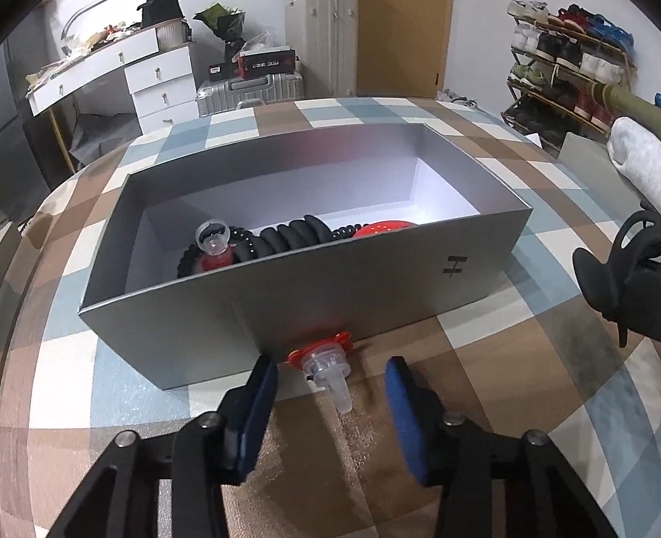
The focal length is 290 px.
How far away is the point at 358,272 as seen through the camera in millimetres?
97

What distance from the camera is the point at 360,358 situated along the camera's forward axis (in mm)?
129

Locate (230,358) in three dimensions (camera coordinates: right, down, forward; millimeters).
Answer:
(-40, 35, 109)

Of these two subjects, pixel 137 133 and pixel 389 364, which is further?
pixel 137 133

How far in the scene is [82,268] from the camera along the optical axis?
0.17 m

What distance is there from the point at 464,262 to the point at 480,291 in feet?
0.13

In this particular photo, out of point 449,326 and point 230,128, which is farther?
point 230,128

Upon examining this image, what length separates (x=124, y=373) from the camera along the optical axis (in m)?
0.12

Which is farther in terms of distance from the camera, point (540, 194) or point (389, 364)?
point (540, 194)

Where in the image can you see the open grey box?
[311, 300]

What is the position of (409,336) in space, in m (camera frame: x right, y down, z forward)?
(0.039, 0.033, 0.137)

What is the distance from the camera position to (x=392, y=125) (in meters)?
0.16

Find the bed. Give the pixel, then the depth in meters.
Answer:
(496, 375), 0.121 meters

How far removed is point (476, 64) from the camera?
4.846ft

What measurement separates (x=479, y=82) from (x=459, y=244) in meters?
2.16

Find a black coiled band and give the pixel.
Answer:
(293, 238)

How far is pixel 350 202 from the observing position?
19.3cm

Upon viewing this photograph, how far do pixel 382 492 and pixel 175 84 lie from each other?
5.323ft

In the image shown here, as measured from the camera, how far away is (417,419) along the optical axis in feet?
0.24

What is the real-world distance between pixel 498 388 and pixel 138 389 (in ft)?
0.58
